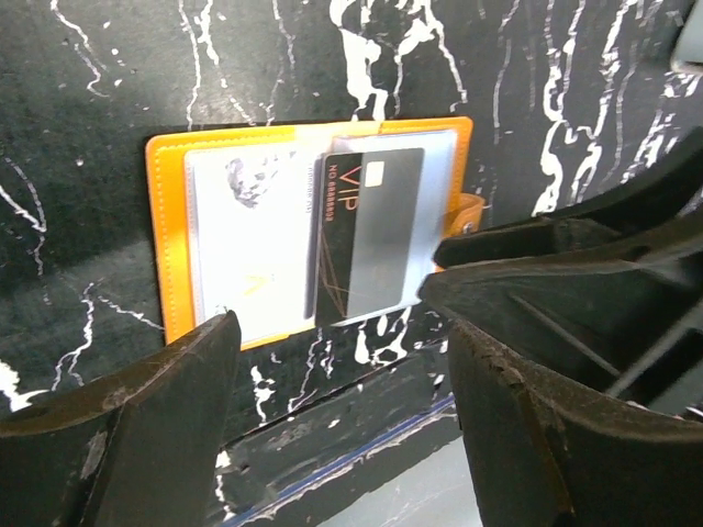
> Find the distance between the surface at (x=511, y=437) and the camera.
Approximately 9.1 cm
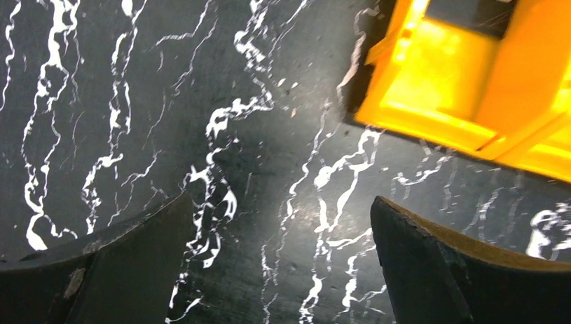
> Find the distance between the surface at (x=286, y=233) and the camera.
Approximately 28.3 cm
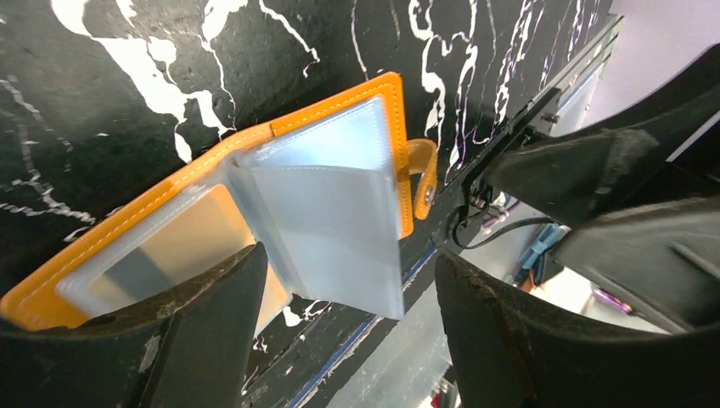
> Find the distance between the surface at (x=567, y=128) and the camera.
Approximately 55.6 cm
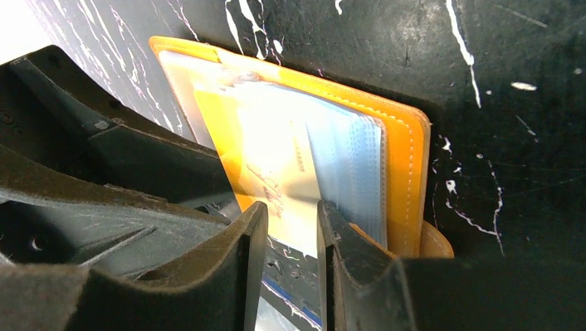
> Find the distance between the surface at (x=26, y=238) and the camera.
Approximately 14.9 cm
